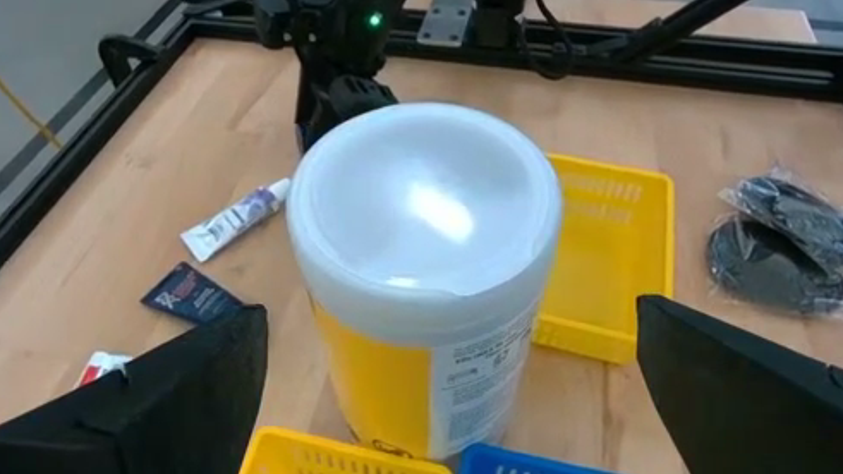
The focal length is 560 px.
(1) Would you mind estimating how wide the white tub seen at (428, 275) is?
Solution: 8.9 centimeters
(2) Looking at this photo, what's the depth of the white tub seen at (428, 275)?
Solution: 18.7 centimeters
